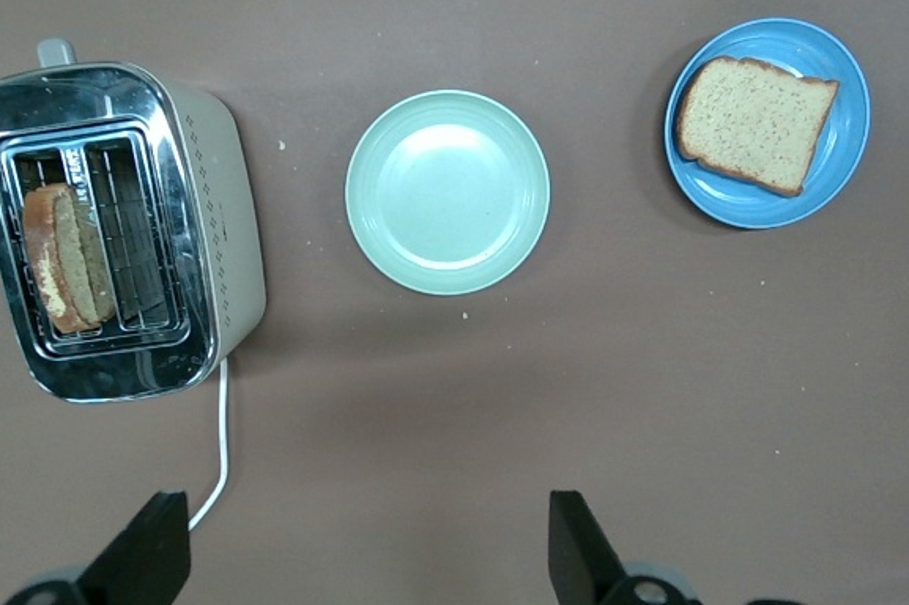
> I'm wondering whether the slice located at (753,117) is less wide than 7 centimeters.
No
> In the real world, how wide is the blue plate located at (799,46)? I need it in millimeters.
Around 197 millimeters across.
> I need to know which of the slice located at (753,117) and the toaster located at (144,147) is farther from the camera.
Farther: the slice
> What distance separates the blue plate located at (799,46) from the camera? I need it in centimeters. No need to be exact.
That's 59 centimeters.
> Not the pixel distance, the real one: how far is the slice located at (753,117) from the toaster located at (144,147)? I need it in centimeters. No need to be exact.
Roughly 54 centimeters.
